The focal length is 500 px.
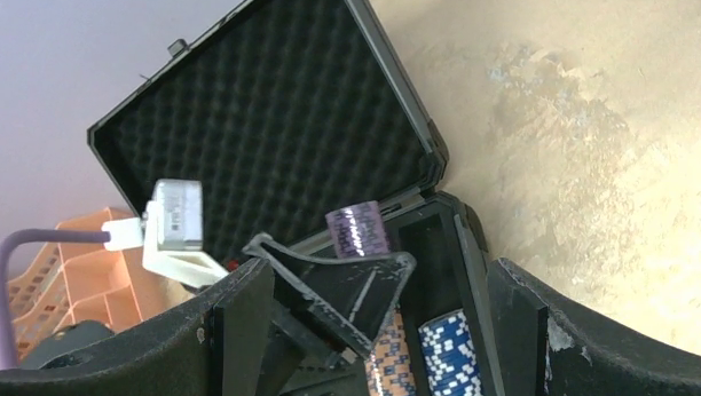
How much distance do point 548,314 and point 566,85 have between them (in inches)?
14.90

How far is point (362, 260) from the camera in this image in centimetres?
33.3

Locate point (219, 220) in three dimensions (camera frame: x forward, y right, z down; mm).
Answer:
(538, -138, 24)

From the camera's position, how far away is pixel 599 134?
390mm

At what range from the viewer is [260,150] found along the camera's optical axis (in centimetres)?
49.0

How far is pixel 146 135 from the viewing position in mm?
527

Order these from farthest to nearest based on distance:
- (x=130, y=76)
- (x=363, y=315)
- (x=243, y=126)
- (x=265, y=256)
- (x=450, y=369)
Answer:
(x=130, y=76), (x=243, y=126), (x=450, y=369), (x=363, y=315), (x=265, y=256)

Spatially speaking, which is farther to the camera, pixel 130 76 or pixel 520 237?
pixel 130 76

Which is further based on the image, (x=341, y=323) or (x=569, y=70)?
(x=569, y=70)

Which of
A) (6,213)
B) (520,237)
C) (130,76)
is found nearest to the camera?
(520,237)

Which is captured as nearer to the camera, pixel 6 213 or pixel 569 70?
pixel 569 70

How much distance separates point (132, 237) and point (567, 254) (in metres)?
0.307

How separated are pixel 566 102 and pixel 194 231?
31.9cm

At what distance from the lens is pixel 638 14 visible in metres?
0.400

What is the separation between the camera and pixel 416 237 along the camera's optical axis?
41.9cm

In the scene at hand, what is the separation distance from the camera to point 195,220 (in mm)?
291

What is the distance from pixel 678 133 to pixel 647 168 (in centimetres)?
3.3

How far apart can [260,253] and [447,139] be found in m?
0.260

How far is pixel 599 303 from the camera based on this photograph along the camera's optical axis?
353 millimetres

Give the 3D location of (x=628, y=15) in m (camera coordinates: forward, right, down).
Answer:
(0.405, 0.233, -0.153)

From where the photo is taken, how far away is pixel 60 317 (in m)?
0.766

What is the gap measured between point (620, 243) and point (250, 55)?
345 millimetres

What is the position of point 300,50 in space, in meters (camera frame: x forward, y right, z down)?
(0.436, -0.042, -0.126)
